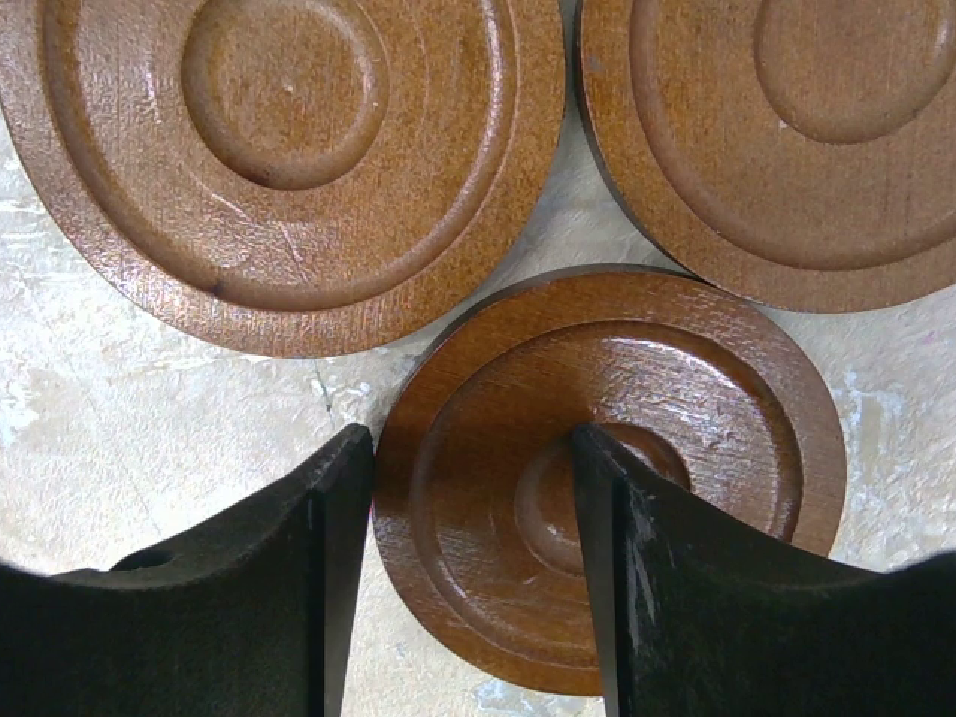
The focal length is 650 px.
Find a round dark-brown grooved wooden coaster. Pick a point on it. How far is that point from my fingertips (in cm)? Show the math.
Where the fingertips would meet: at (472, 435), depth ≈ 15.0 cm
Round dark-brown grooved wooden coaster: at (619, 347), depth ≈ 14.0 cm
Ahead = object depth - fingertip depth = 14.0 - 15.0 = -1.0 cm
Right of the fingertips ≈ 3.2 cm
Down from the fingertips ≈ -2.0 cm
Total distance = sqrt(ahead^2 + right^2 + down^2) = sqrt((-1.0)^2 + 3.2^2 + (-2.0)^2) = 3.9 cm
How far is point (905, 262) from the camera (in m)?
0.134
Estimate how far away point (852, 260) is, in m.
0.135
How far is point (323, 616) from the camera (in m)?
0.099
